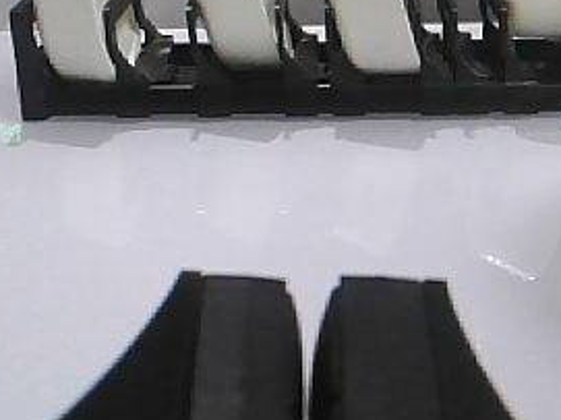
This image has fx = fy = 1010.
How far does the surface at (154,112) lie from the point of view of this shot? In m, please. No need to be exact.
Roughly 0.71m from the viewpoint.
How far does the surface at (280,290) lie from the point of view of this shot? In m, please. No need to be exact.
Roughly 0.11m from the viewpoint.
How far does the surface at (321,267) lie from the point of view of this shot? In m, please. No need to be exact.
Roughly 0.52m from the viewpoint.
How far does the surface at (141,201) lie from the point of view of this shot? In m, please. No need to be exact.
Roughly 0.59m from the viewpoint.
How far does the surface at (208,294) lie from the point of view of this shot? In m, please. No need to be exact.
Roughly 0.11m from the viewpoint.
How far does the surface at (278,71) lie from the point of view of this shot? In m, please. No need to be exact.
Roughly 0.70m from the viewpoint.
